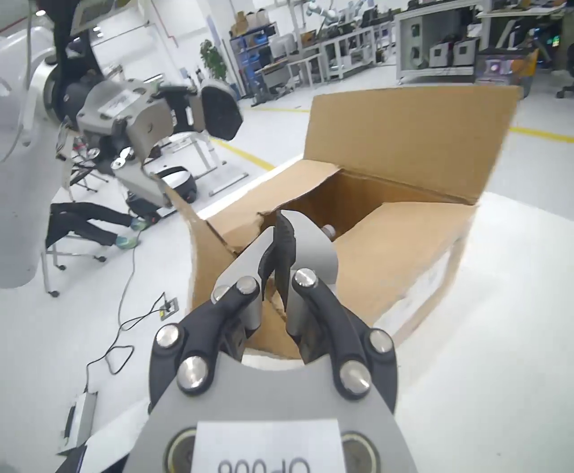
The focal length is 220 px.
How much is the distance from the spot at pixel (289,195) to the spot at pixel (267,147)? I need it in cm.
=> 261.0 centimeters
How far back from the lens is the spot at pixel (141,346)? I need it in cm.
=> 112.6 centimeters
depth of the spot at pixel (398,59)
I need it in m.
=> 2.788 meters
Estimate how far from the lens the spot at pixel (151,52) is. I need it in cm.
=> 488.8 centimeters
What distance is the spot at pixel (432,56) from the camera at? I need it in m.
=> 2.434 meters
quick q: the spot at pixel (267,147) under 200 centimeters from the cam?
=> no
